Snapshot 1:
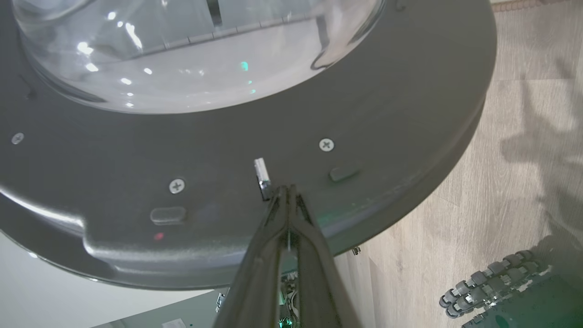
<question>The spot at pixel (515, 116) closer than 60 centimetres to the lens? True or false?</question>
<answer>True.</answer>
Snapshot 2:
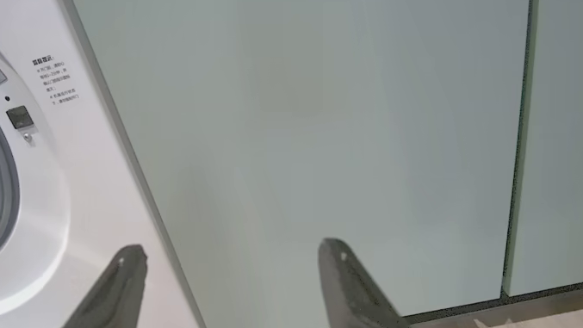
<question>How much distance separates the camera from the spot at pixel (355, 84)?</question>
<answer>44.4 centimetres.</answer>
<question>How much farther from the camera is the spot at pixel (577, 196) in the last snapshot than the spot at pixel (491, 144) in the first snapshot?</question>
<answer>9.9 centimetres.</answer>
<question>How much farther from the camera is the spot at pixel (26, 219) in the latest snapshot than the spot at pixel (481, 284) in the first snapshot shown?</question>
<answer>8.6 centimetres.</answer>
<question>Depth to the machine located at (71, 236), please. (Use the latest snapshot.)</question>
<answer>47.5 centimetres.</answer>
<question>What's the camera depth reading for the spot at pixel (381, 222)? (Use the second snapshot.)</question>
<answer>52.7 centimetres.</answer>
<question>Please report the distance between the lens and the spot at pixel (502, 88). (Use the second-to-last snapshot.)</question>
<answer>41.1 centimetres.</answer>
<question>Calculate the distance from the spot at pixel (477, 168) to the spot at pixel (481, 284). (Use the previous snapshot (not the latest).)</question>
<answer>24.9 centimetres.</answer>
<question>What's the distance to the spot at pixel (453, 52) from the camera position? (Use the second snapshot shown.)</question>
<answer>44.6 centimetres.</answer>
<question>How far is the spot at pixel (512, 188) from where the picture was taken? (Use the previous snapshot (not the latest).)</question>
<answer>42.7 centimetres.</answer>
